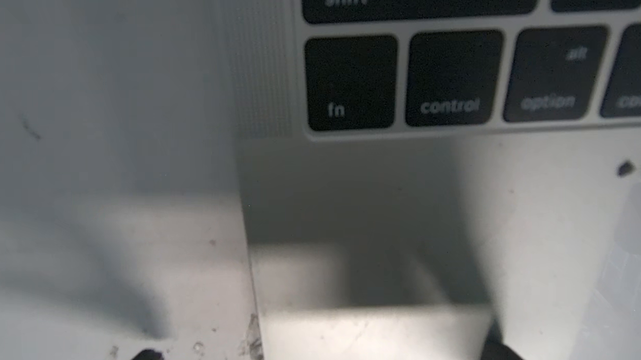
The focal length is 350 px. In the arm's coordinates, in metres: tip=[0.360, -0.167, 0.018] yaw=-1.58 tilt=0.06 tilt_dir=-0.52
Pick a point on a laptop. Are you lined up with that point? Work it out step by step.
Laptop: pixel (521, 18)
Spot straight below the gripper: (324, 348)
Offset right in the picture: about 0.035 m
Offset up in the picture: about 0.080 m
Picture right, in the arm's axes = (cos(yaw), sin(yaw)) = (cos(-1.58), sin(-1.58)) = (-0.009, -1.000)
Picture up, in the arm's axes = (-sin(yaw), cos(yaw)) = (1.000, -0.009)
Move = offset right * picture right + offset up * picture up = 0.035 * (-0.009, -1.000) + 0.080 * (1.000, -0.009) = (0.080, -0.036) m
New position = tip + move = (0.360, -0.167) + (0.080, -0.036) = (0.440, -0.203) m
Length of the move = sqrt(0.080^2 + (-0.036)^2) = 0.088 m
Lined up (within 0.02 m)? 0.088 >= 0.02, so no
